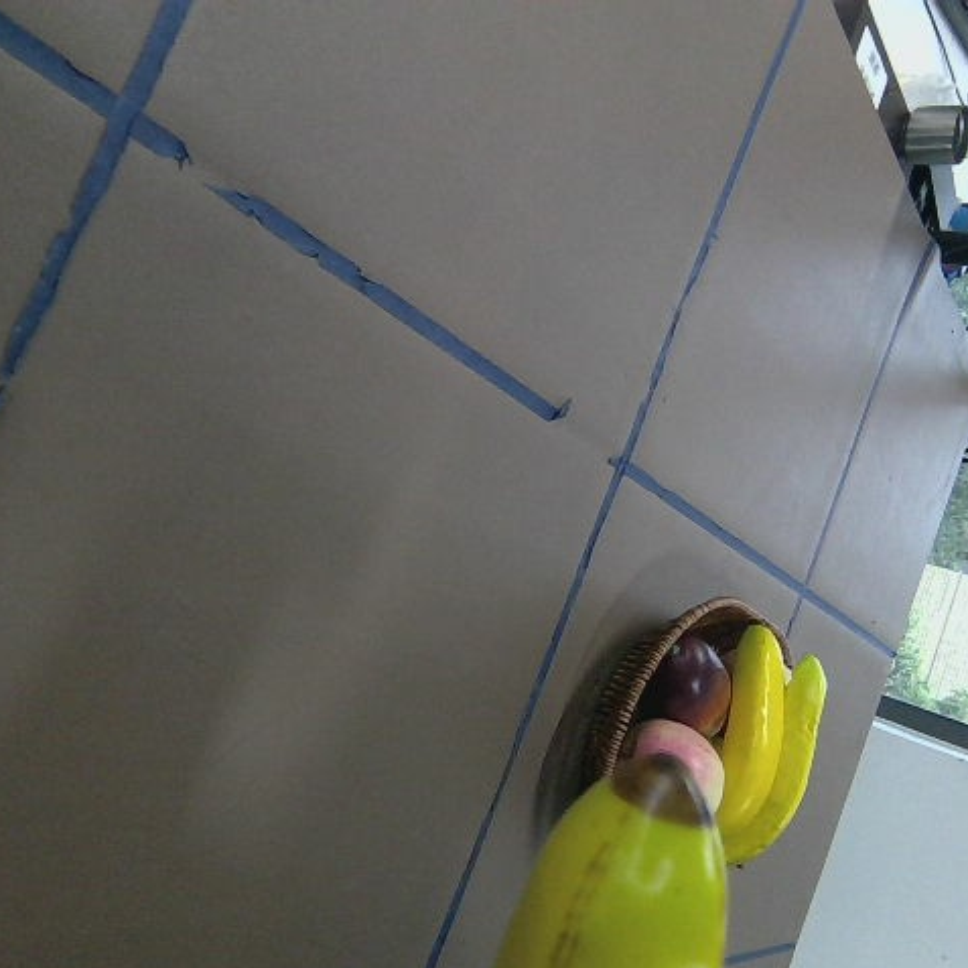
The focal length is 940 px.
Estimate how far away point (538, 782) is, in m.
0.654
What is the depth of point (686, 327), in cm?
66.8
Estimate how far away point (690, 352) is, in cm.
68.0
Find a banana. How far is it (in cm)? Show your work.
Pixel: (806, 690)
Edge pixels: (741, 864), (823, 674)
Apparent size = sqrt((823 - 741)**2 + (864 - 674)**2) = 207 px
Real size ~ 15.9 cm
Depth = focal length * real size / apparent size = 940 * 15.9 / 207 = 72.2 cm
